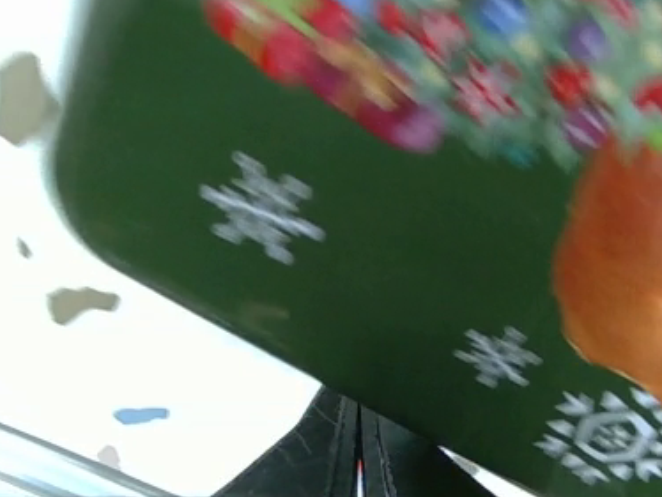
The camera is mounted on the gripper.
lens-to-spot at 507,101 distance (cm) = 7.9
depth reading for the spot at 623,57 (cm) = 7.5
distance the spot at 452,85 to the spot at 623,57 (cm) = 1.9
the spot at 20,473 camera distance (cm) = 19.2
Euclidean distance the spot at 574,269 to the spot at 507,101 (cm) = 2.3
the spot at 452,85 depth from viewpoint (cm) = 7.9
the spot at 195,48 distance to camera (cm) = 8.3
